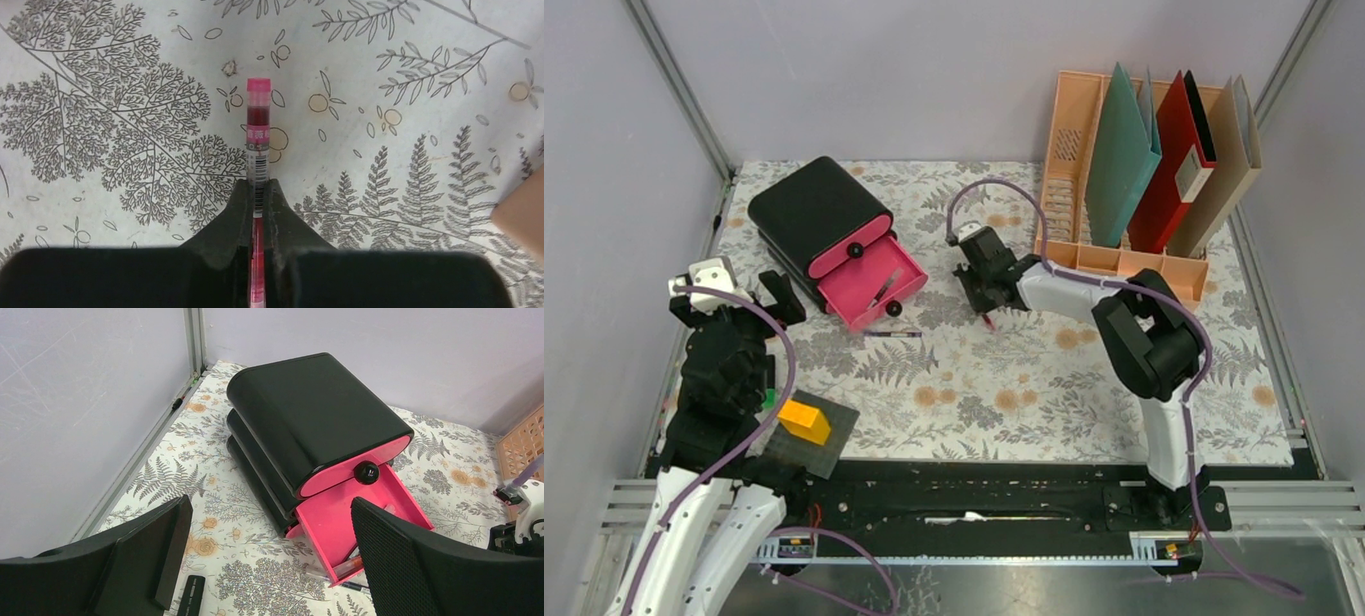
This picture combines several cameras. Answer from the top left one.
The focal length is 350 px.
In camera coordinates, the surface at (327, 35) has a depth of 0.144 metres.
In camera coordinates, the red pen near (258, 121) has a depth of 0.136 metres.
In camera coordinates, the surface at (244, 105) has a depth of 0.151 metres.
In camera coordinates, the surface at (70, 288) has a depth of 0.031 metres.
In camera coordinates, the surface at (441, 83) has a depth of 0.151 metres.
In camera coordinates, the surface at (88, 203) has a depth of 0.160 metres.
